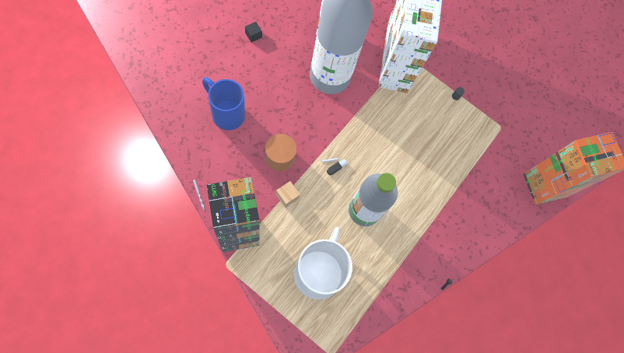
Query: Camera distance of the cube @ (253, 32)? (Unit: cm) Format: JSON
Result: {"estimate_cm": 109.7}
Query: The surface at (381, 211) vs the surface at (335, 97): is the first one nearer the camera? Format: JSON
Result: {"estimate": true}
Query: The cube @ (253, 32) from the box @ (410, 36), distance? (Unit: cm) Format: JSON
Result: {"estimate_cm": 34.8}
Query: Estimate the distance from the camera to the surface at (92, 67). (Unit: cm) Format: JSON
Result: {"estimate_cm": 203.9}
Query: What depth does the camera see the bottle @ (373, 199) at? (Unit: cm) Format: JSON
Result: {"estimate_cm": 88.1}
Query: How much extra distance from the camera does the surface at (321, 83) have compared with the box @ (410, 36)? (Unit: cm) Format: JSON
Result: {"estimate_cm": 14.3}
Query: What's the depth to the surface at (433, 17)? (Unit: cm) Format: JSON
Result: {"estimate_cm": 94.0}
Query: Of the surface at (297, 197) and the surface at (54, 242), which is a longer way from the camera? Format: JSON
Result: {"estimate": "surface at (54, 242)"}
